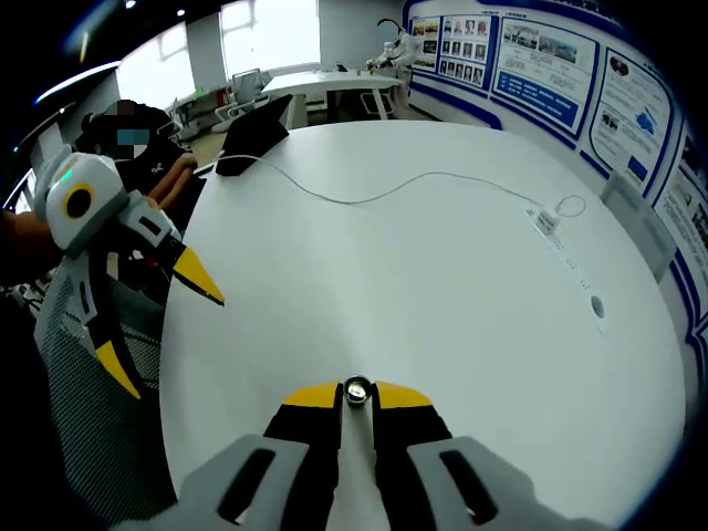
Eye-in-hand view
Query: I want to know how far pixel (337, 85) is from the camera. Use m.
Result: 1.427 metres.
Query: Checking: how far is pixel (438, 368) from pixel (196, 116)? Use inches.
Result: 187.2 inches.
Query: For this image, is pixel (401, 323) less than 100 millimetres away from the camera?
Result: Nope.
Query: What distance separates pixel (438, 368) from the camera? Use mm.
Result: 189 millimetres.
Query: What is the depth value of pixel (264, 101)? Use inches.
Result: 79.0 inches.
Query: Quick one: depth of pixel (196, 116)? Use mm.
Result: 2635 millimetres.
